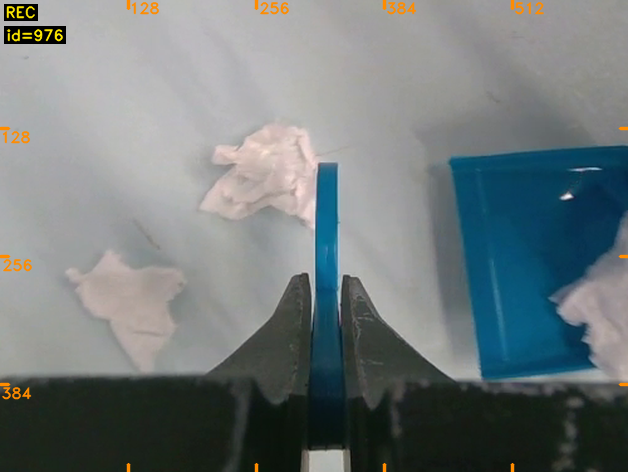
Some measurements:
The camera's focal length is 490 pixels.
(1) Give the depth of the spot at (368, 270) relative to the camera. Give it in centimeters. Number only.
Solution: 31
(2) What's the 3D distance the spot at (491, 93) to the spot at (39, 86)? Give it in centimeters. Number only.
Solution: 30
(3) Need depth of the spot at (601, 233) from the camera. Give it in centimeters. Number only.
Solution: 28
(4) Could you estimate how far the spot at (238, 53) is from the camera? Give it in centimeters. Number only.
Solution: 31
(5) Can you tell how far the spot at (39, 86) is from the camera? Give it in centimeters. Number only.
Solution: 33
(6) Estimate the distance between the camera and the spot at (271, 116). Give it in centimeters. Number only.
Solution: 31
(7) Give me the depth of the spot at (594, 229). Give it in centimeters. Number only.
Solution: 28
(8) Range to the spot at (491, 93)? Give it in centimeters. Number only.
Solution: 29
